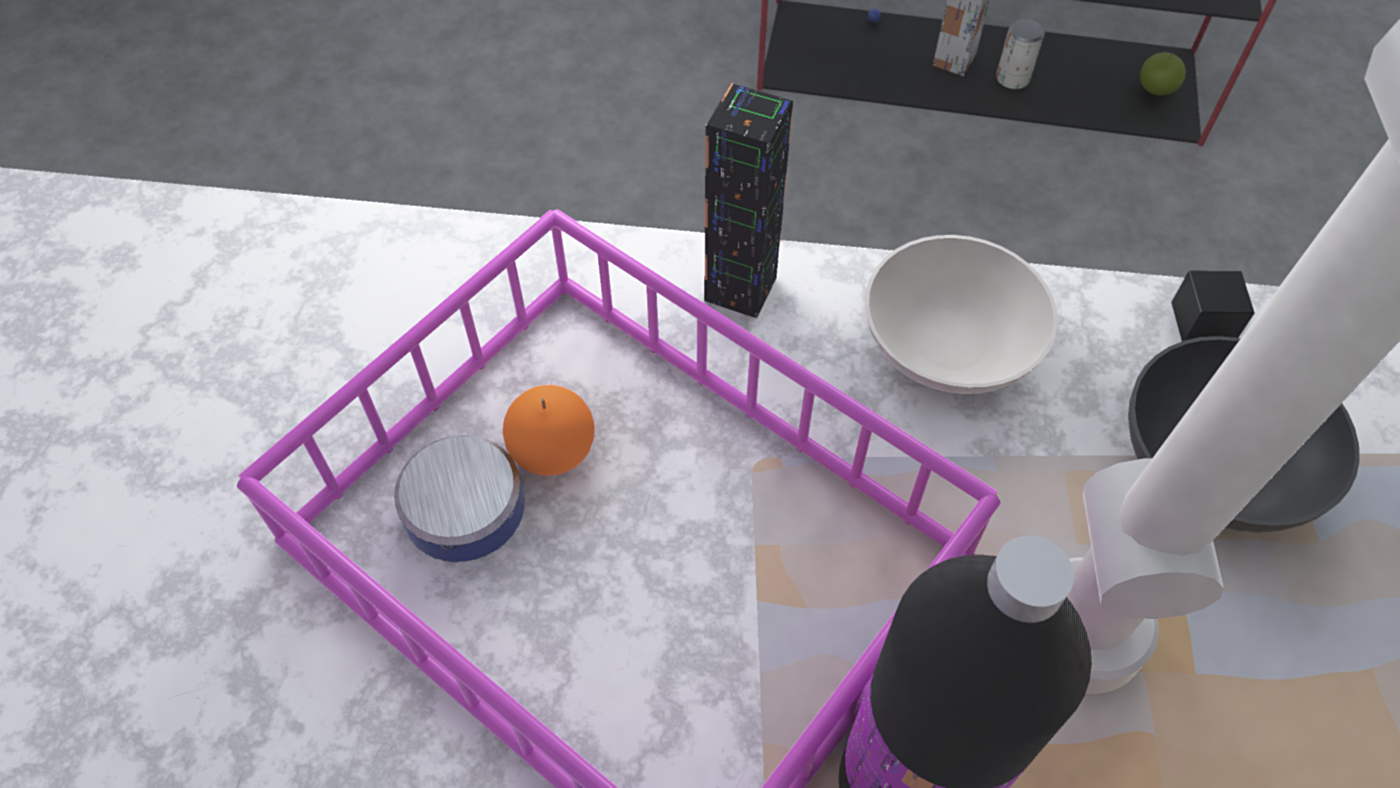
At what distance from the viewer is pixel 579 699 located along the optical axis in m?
0.74

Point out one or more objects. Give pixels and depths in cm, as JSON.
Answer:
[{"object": "bowl", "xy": [960, 313], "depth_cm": 90.2}, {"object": "bottle", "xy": [972, 673], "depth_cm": 47.7}]

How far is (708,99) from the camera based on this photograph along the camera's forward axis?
2258mm

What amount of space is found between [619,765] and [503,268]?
348 mm

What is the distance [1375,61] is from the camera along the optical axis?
39.9cm

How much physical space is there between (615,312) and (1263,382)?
0.51 metres

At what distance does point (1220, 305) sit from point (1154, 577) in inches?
13.37

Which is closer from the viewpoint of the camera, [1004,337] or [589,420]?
[589,420]

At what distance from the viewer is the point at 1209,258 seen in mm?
2040

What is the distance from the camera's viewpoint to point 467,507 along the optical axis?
0.77 m

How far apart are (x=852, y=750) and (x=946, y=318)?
378 mm

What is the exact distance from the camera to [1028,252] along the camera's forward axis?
2.05m

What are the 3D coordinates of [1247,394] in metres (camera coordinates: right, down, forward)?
(0.237, 0.000, 0.498)

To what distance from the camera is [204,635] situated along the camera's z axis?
2.490 ft

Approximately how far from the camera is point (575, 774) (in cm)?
62.2

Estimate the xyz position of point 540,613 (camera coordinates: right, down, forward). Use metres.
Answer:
(-0.106, 0.146, 0.768)

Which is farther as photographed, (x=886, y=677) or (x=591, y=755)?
(x=591, y=755)

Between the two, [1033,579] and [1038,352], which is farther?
[1038,352]
